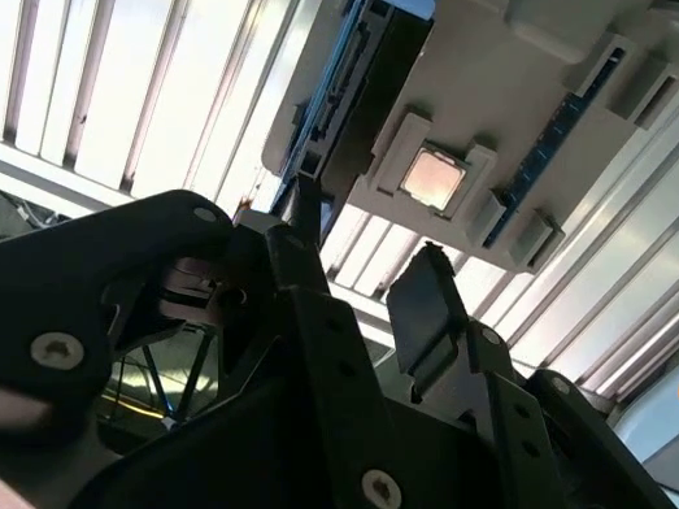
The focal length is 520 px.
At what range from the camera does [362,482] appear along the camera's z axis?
0.06 m

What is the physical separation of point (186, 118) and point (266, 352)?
0.913 ft

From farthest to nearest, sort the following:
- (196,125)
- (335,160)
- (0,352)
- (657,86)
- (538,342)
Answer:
1. (538,342)
2. (196,125)
3. (657,86)
4. (335,160)
5. (0,352)

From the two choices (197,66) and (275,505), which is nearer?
(275,505)

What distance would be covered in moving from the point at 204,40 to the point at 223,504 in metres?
0.30

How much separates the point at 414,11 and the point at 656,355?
1.301 ft

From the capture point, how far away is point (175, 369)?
1534 mm

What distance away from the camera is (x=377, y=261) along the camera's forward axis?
1.264 ft

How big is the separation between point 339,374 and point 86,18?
0.32 metres

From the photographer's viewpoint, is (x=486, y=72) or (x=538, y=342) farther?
(x=538, y=342)

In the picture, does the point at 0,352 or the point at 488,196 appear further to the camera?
the point at 488,196

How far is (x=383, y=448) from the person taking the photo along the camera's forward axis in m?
0.07

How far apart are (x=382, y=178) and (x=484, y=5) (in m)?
0.11

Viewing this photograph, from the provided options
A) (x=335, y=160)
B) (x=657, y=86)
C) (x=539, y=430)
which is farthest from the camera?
(x=657, y=86)

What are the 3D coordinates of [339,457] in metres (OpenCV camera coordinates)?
(0.000, 0.026, 0.065)

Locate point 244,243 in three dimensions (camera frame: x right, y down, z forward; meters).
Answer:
(-0.020, -0.002, 0.109)

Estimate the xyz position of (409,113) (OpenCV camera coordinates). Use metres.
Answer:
(0.042, -0.084, 0.312)

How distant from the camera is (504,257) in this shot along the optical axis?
0.37 metres

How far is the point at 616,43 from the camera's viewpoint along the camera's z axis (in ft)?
0.92

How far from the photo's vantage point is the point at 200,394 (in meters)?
1.50

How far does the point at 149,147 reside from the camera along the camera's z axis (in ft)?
1.13

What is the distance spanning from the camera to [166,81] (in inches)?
12.73

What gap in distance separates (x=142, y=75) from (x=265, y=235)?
0.843 ft
